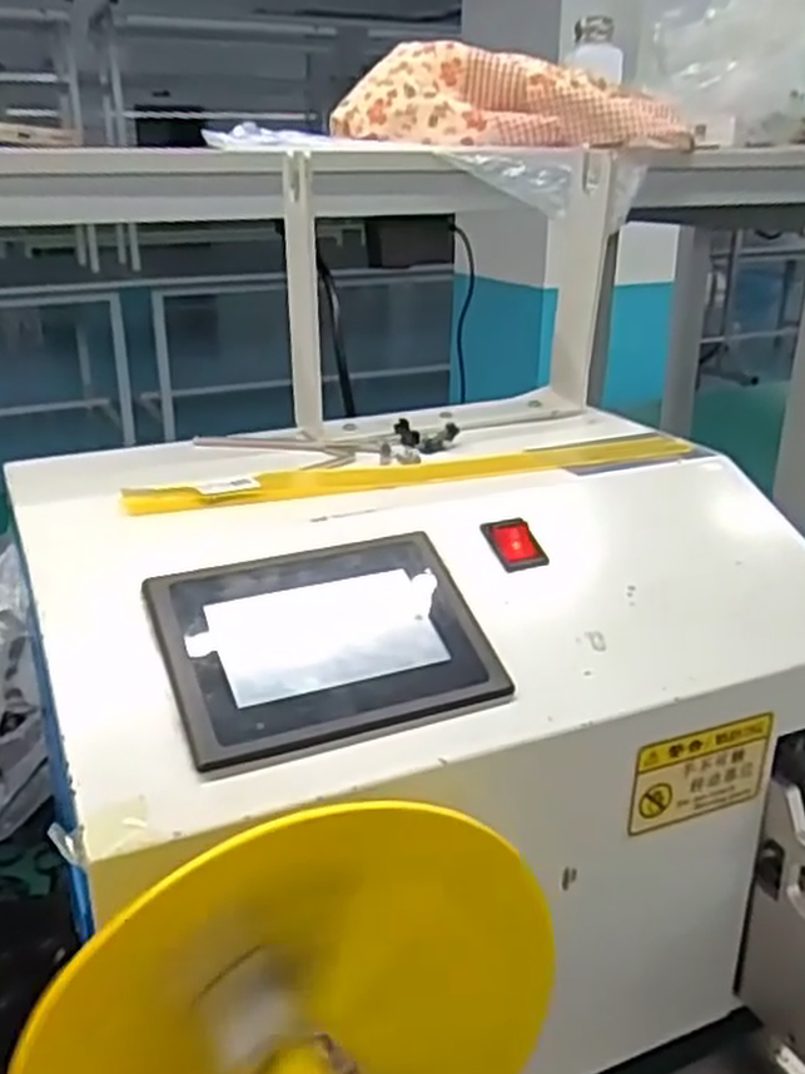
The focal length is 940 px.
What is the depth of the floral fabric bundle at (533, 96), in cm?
77.9
